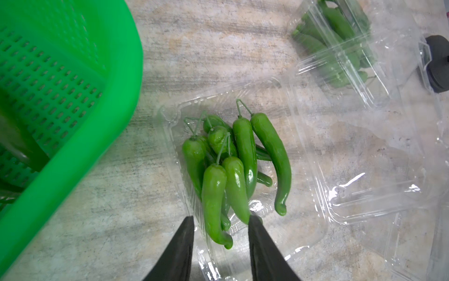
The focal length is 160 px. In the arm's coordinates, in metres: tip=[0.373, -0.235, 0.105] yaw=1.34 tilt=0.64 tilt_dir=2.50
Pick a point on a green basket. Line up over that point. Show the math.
Green basket: pixel (72, 56)
Going straight down, the gripper lands at: (210, 208)
Error right in the picture: about -0.126 m
Error up in the picture: about 0.130 m
Picture right, in the arm's axes = (cos(yaw), sin(yaw)) = (cos(1.34), sin(1.34)) = (0.229, 0.973)
Picture up, in the arm's axes = (-sin(yaw), cos(yaw)) = (-0.973, 0.229)
Move = error right * picture right + error up * picture up = -0.126 * (0.229, 0.973) + 0.130 * (-0.973, 0.229) = (-0.155, -0.093) m
New position = tip + move = (0.373, -0.235) + (-0.155, -0.093) = (0.218, -0.328) m
Distance to move = sqrt((-0.155)^2 + (-0.093)^2) = 0.181 m
Lined up to begin with (within 0.02 m)? 0.181 >= 0.02, so no
